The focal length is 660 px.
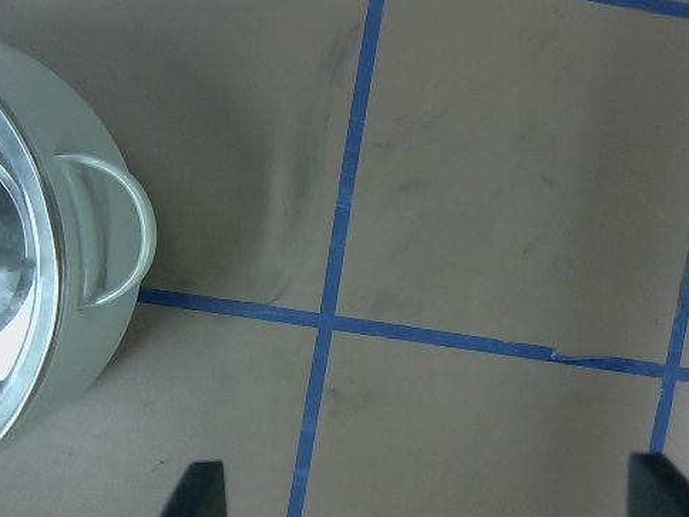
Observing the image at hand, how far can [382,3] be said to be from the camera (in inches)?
16.25

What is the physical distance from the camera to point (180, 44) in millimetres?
417

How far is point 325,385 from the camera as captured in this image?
444mm

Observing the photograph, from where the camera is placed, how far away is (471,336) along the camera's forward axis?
17.34 inches

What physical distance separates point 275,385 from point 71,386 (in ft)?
0.42

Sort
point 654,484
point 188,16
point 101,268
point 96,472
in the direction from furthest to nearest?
point 96,472
point 188,16
point 101,268
point 654,484

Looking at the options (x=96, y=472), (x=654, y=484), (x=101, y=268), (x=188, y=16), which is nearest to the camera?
(x=654, y=484)

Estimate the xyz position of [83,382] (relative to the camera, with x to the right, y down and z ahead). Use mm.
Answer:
(-148, 70, 385)

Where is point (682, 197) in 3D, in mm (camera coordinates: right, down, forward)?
(226, -41, 428)

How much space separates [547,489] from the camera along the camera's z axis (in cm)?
45.4

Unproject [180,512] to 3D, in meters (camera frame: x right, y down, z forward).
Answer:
(-0.030, 0.046, 0.125)

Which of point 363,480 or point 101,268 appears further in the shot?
point 363,480

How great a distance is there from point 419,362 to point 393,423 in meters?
0.04

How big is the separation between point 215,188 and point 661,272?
0.990 feet

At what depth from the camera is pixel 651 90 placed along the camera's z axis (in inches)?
16.51

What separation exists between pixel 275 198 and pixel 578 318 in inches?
8.57

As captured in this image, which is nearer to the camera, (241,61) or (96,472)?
(241,61)

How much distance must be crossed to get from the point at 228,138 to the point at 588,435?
31.3 cm

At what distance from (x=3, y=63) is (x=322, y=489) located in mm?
320

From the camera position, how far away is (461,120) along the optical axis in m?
0.42

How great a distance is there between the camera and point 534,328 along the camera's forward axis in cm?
44.0

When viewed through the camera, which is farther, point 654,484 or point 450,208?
point 450,208

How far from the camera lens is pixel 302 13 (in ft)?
1.36
